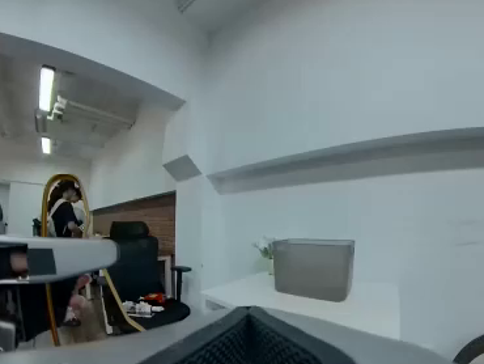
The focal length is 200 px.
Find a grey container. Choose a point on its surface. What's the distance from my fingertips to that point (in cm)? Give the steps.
Where the fingertips would meet: pixel (236, 304), depth: about 10.7 cm
Grey container: pixel (311, 269), depth: about 78.2 cm
Forward = object depth - fingertip depth = 78.2 - 10.7 = 67.5 cm
Right of the fingertips: about 27.1 cm
Down from the fingertips: about 18.8 cm
Total distance = sqrt(forward^2 + right^2 + down^2) = sqrt(67.5^2 + 27.1^2 + 18.8^2) = 75.1 cm
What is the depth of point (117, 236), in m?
1.474
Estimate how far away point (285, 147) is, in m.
1.126
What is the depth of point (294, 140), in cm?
109.4
